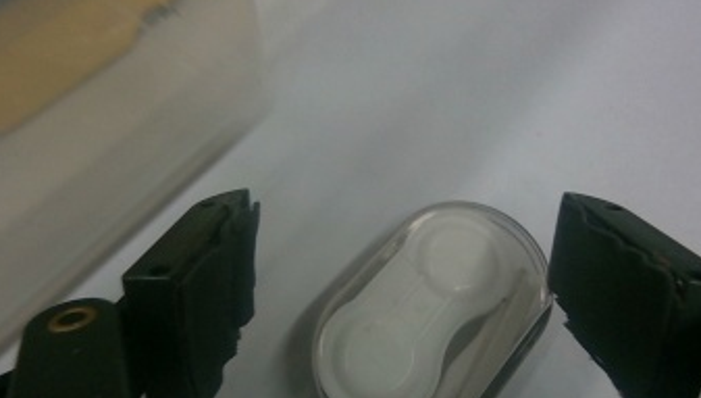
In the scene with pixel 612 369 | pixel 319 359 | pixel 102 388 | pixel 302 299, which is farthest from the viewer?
pixel 302 299

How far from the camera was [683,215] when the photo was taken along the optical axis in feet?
0.442

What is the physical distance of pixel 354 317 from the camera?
3.97 inches

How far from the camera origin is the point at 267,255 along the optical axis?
0.419 ft

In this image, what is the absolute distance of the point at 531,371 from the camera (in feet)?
0.374

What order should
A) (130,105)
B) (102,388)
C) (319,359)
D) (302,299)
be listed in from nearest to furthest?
1. (102,388)
2. (319,359)
3. (302,299)
4. (130,105)

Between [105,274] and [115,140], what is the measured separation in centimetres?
4.4

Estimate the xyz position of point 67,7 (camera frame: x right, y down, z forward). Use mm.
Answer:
(-85, -58, 139)

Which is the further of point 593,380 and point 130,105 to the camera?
point 130,105

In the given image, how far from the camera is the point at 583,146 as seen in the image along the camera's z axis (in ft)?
0.477

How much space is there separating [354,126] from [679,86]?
118 millimetres

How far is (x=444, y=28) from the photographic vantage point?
0.554ft

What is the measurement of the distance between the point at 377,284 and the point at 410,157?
5.2 cm

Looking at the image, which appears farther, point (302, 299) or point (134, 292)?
point (302, 299)

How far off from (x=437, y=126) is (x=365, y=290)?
0.068 m

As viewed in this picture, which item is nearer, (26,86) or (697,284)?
(697,284)

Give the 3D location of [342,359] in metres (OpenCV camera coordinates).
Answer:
(-0.002, 0.035, 0.097)

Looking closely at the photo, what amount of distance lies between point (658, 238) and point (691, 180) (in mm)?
90

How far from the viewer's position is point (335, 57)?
16.1cm

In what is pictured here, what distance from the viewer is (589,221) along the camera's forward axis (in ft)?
0.269

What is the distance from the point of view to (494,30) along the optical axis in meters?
0.169

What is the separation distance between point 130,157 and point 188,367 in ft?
0.306

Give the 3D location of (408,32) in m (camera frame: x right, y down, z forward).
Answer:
(0.022, -0.062, 0.167)
